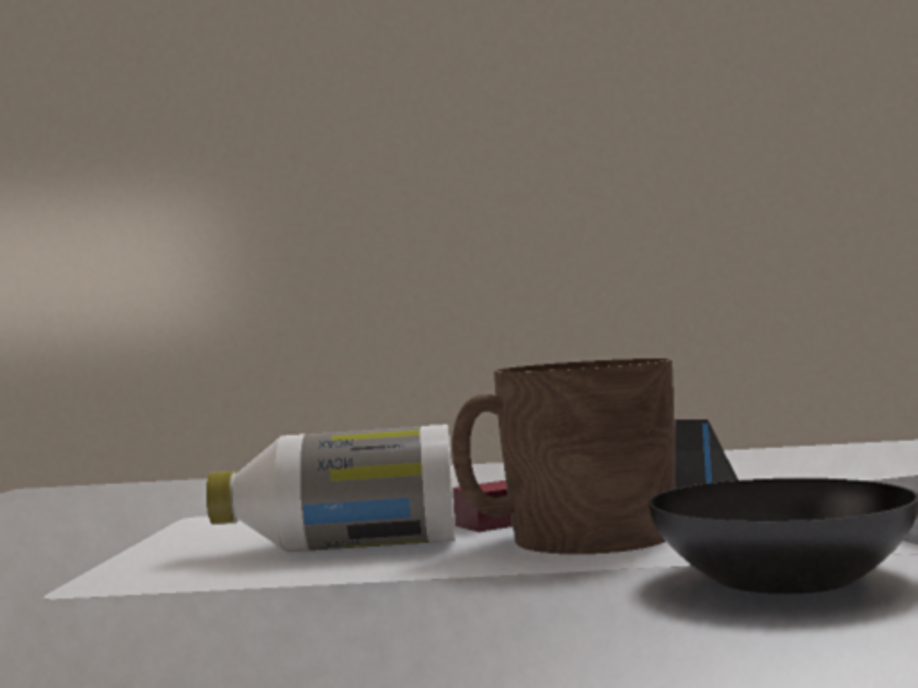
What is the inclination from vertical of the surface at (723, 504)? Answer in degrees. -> 25
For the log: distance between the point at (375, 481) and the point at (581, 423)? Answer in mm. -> 118
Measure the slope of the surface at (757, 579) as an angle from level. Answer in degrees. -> 40
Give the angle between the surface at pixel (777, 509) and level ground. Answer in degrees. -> 57
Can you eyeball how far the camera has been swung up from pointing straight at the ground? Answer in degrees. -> 89
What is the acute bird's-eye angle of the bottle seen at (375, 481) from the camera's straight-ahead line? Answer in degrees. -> 90
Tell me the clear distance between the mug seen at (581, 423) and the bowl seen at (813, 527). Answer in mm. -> 33
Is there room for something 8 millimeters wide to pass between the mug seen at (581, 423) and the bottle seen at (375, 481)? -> No
